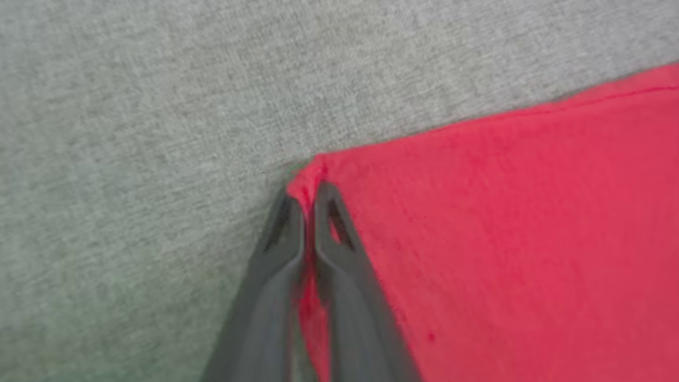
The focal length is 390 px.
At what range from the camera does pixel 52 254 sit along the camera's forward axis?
8.3cm

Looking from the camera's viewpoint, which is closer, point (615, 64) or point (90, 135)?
point (90, 135)

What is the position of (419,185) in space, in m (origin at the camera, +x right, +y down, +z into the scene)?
(0.021, -0.001, 0.102)

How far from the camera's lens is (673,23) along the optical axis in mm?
119

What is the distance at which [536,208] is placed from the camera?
10.7 centimetres

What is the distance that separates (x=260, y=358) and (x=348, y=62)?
0.072 meters

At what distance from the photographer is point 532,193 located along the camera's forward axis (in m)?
0.108

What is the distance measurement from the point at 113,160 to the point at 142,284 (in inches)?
1.17

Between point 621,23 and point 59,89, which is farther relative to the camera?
point 621,23

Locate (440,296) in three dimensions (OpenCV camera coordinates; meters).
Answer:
(0.025, 0.027, 0.100)

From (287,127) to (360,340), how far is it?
5.3cm

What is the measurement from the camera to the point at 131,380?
85mm

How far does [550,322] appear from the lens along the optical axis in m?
0.104

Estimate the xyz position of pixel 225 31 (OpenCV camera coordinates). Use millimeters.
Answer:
(-29, -40, 93)

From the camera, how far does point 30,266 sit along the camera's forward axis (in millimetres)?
82

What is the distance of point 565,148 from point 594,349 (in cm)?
5.5

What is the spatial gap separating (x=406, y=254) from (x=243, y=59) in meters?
0.064

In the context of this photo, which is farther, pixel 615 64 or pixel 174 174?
pixel 615 64

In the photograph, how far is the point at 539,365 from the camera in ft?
0.336

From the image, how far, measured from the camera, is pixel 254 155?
0.092 metres

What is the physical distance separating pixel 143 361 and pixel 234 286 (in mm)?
26
